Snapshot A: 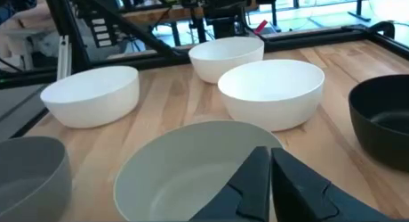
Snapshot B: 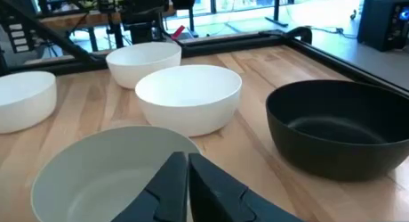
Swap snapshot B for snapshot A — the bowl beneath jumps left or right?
right
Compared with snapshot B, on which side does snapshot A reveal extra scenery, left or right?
left
